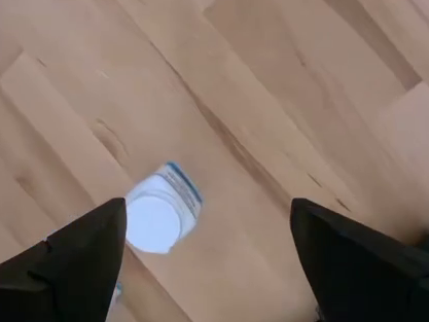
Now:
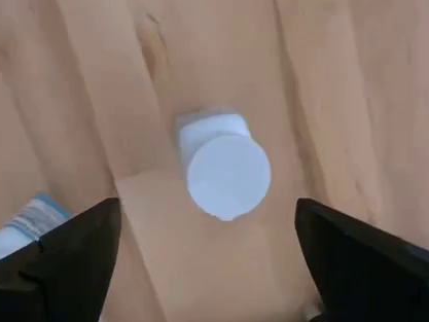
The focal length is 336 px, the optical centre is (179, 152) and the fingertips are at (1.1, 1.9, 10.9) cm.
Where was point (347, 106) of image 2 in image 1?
[270, 121]
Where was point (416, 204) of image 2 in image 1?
[381, 179]
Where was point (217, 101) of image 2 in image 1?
[166, 157]
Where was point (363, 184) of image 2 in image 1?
[319, 177]
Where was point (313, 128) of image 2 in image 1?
[250, 148]
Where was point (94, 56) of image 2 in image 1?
[77, 161]
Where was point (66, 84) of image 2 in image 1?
[68, 187]
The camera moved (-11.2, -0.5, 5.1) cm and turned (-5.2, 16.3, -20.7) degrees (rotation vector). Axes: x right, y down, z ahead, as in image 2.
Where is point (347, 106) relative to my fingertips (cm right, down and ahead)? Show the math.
Match in image 1: (270, 121)
Lens distortion: small
Without the rotation = (270, 121) rotated by (5.2, -16.3, 20.7) degrees = (185, 109)
Disparity in x = 185 - 347 = -162 px
Pixels from centre = 185 - 179 = 6 px
Depth = (focal length × move right - pixels from centre × move ahead) / disparity = (336 × (-11.2) - 6 × 5.1) / (-162) = (-3763.2 - 30.6) / (-162) = -3793.8 / (-162) = 23.4 cm
Right of the camera = (x - centre x) × depth / focal length = (347 - 179) × 23.4 / 336 = 11.7 cm
Down from the camera = (y - centre y) × depth / focal length = (106 - 152) × 23.4 / 336 = -3.2 cm
From the fingertips = (right, down, depth) - fingertips = (11.7, -3.2, 23.4) - (1.1, 1.9, 10.9) = (10.6, -5.1, 12.5) cm
Between the fingers? no
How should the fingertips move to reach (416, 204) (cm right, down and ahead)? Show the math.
Match in image 1: (381, 179)
Lens distortion: small
Without the rotation = (381, 179) rotated by (5.2, -16.3, 20.7) degrees = (254, 193)
Disparity in x = 254 - 416 = -162 px
Pixels from centre = 254 - 179 = 75 px
Depth = (focal length × move right - pixels from centre × move ahead) / disparity = (336 × (-11.2) - 75 × 5.1) / (-162) = (-3763.2 - 382.5) / (-162) = -4145.7 / (-162) = 25.6 cm
Right of the camera ≈ 18.3 cm
Down from the camera ≈ 4.0 cm
From the fingertips = (right, down, depth) - fingertips = (18.3, 4.0, 25.6) - (1.1, 1.9, 10.9) = (17.2, 2.1, 14.7) cm
Between the fingers? no
